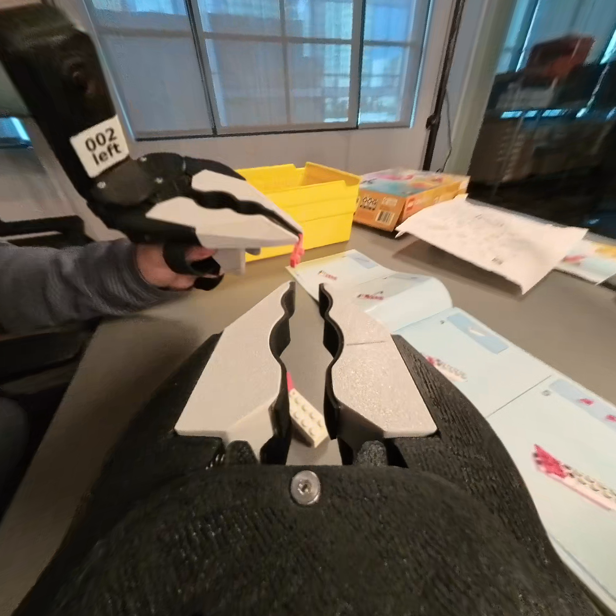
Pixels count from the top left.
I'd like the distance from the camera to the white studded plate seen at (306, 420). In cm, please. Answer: 17.7
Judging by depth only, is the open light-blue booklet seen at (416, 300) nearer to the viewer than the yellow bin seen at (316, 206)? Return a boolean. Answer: True
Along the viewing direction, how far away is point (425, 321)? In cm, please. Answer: 27.0
